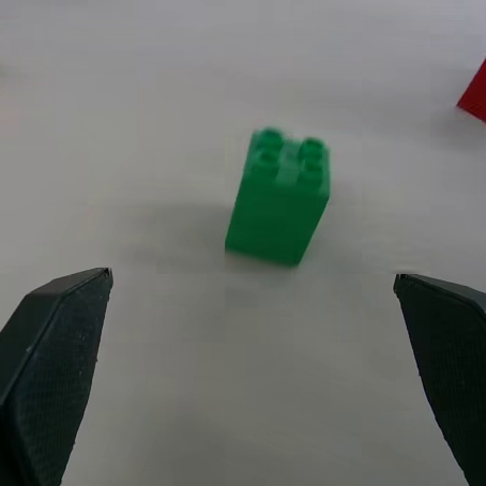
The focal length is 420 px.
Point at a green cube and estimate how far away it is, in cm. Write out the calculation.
Pixel: (278, 197)
Edges: (266, 260), (297, 140)
Size in the image = sqrt((297 - 266)**2 + (260 - 140)**2) = 124 px
Real size ~ 4.6 cm
Depth = focal length * real size / size in the image = 420 * 4.6 / 124 = 15.6 cm
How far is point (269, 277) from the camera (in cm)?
15.5
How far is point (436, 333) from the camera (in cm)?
8.2
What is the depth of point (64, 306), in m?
0.07
